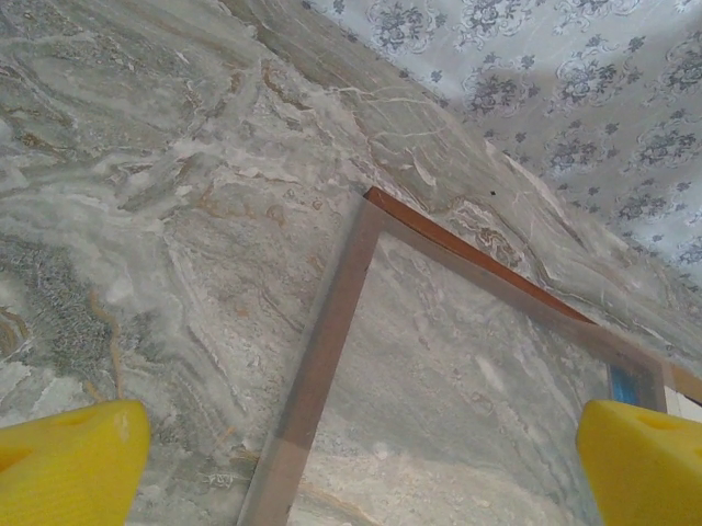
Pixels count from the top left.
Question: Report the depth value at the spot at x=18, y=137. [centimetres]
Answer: 23.5 cm

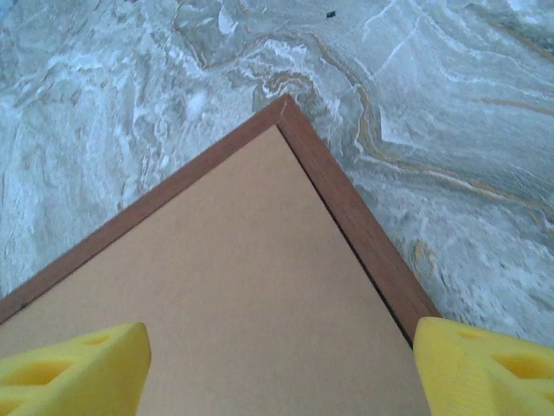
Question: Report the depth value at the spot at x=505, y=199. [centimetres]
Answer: 14.6 cm

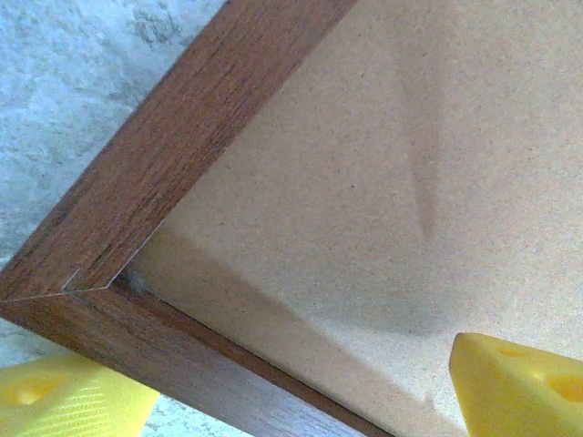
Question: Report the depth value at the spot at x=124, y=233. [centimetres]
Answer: 6.8 cm

